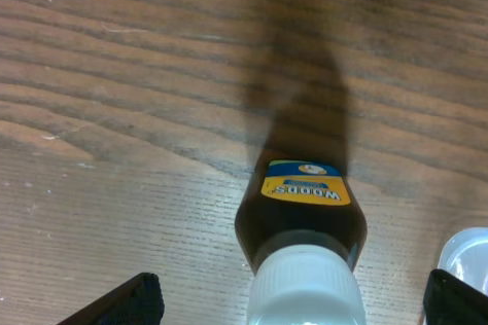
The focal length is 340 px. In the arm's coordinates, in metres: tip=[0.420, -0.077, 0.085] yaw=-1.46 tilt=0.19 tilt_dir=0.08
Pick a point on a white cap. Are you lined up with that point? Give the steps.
White cap: pixel (306, 309)
Where the gripper would land: (281, 288)
Error right in the image ~ 0.006 m
Error up in the image ~ 0.007 m (as if seen from straight overhead; perspective puts the point's pixel below the landing spot)
Image right, in the arm's axes = (cos(yaw), sin(yaw)) = (cos(-1.46), sin(-1.46)) = (0.111, -0.994)
Image up, in the arm's axes = (-sin(yaw), cos(yaw)) = (0.994, 0.111)
Move = error right * image right + error up * image up = 0.006 * (0.111, -0.994) + 0.007 * (0.994, 0.111) = (0.008, -0.005) m
New position = tip + move = (0.420, -0.077) + (0.008, -0.005) = (0.428, -0.082) m
Length of the move = sqrt(0.008**2 + (-0.005)**2) = 0.009 m
Lined up (within 0.02 m)? 0.009 < 0.02, so yes
